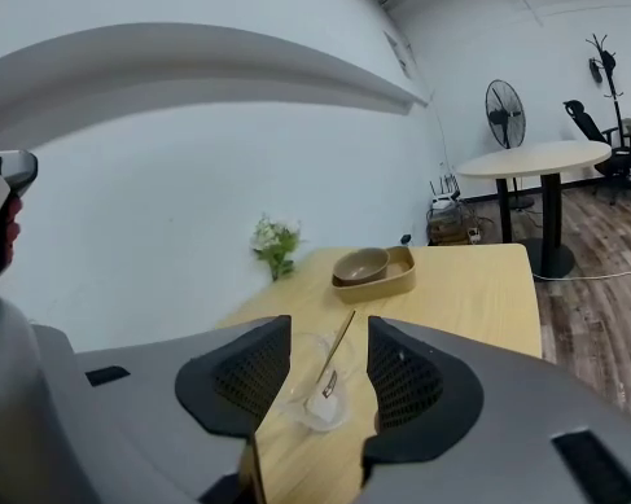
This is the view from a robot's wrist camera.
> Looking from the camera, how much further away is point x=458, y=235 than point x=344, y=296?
118 cm
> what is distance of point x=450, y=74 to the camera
148 cm
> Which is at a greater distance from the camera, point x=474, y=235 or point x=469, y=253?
point x=474, y=235
